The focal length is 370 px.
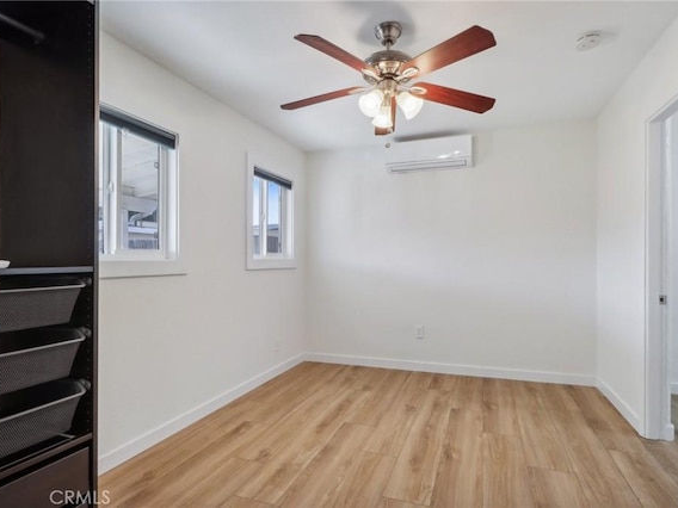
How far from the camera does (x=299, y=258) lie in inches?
161

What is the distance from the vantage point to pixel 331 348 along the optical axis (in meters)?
4.11

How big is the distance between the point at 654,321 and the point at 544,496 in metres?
1.28

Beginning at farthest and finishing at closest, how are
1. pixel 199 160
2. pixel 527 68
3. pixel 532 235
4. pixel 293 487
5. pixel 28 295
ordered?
1. pixel 532 235
2. pixel 199 160
3. pixel 527 68
4. pixel 293 487
5. pixel 28 295

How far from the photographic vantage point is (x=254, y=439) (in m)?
2.35

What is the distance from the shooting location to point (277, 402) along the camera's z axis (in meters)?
2.95

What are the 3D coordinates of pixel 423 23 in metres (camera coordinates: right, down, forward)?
(0.43, -1.18, 1.85)

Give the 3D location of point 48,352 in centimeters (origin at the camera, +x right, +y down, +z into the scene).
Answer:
(-99, 33, 129)

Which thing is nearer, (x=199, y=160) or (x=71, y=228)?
(x=71, y=228)

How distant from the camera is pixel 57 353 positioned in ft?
4.32

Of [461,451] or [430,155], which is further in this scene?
[430,155]

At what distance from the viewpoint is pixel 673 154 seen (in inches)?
115

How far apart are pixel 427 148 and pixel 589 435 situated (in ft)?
8.72

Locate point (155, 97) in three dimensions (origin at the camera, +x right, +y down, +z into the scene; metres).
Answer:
(-1.14, -0.98, 2.33)

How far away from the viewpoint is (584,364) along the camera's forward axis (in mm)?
3204

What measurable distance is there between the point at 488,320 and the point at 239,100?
2.95m

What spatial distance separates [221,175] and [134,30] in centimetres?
109

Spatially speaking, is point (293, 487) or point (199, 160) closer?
point (293, 487)

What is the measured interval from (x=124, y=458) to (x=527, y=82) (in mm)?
3455

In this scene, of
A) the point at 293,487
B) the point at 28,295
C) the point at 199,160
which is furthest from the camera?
the point at 199,160

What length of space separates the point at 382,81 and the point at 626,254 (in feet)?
6.90

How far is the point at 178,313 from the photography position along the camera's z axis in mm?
2503

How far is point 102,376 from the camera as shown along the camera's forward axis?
6.58 feet
